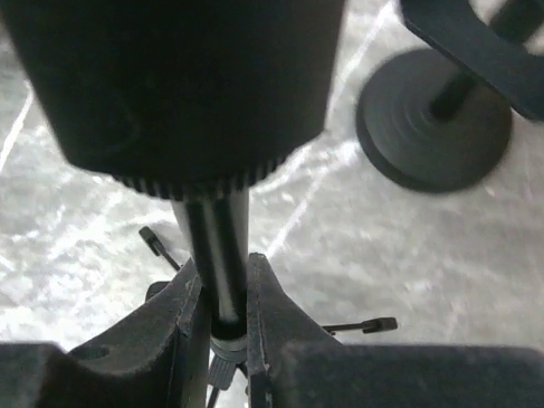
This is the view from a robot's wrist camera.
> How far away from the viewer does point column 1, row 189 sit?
I'd say 32.5 centimeters.
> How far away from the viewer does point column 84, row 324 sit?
I'd say 30.7 centimeters.
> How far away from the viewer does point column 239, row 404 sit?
I'd say 30.1 centimeters.
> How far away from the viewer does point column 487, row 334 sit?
I'd say 32.1 centimeters.
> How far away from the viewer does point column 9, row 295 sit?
I'd say 30.8 centimeters.
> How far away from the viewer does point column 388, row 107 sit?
I'd say 34.0 centimeters.
